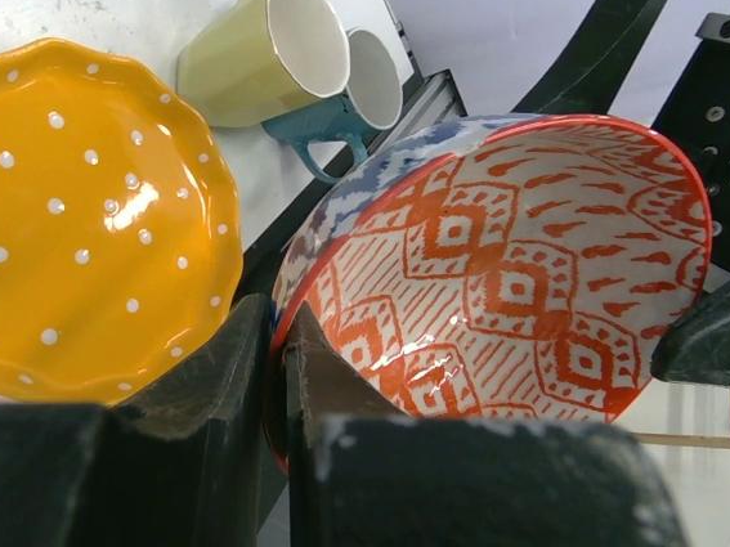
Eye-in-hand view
<question>If a grasp were aimed at the exact centre of this view, on which side of the orange scalloped dotted plate at x=63, y=256 would the gripper close, left or right?
1) left 2) right</question>
<answer>2</answer>
<question>Which way, left or right, should a helper shove the blue mug at x=352, y=115, as seen by the camera, so the gap between it and the gripper shrinks?
1) right 2) left</question>
<answer>2</answer>
<question>If a tool sits on the left side of the blue mug at x=352, y=115 in the camera's view and pushes it sideways, will the blue mug at x=352, y=115 move away from the gripper?
1) yes 2) no</question>
<answer>1</answer>
